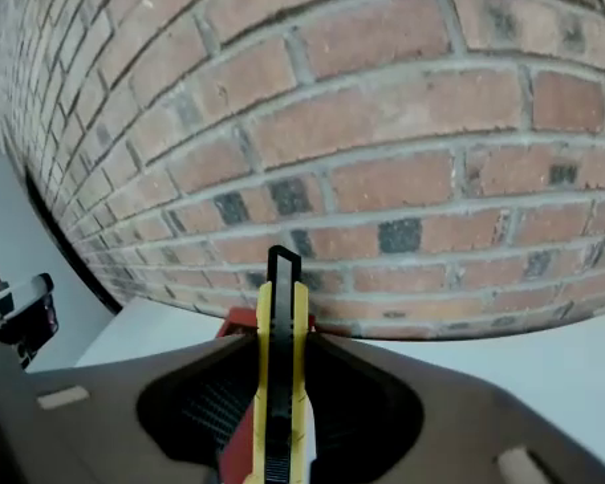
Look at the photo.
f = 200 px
Q: Compare the spot at pixel (132, 211) with the knife at (277, 407): which one is closer to the camera?
A: the knife at (277, 407)
Q: From the spot at pixel (114, 219), how far is the knife at (277, 407)?
A: approximately 47.2 cm
Q: I need to know if the spot at pixel (222, 206) is closer than 11 cm to the camera. Write 1 for yes and 0 for no.
A: 0
